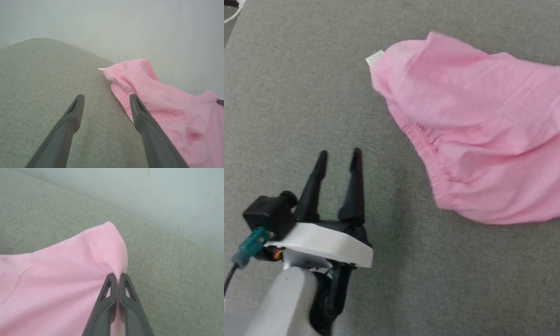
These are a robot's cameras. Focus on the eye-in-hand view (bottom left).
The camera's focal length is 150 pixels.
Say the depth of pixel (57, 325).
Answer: about 11.9 cm
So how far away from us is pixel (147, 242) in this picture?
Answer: about 20.0 cm
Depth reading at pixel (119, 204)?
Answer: about 36.0 cm
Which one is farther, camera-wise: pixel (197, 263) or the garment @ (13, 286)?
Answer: pixel (197, 263)
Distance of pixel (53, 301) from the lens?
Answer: about 12.6 cm
